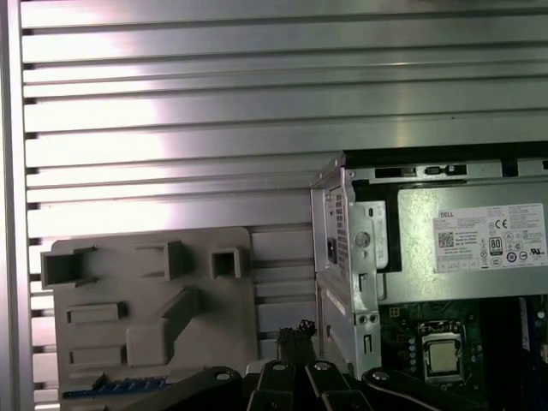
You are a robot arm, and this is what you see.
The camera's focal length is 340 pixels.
Is the point at (104,296) at a shallower depth than the point at (519,225)? Yes or no?
No
From where this photo was taken, how far away is the point at (447,296)? Answer in m.
0.225 metres
Please report the distance between the lens and the point at (126,274). Answer in m.
0.368 metres
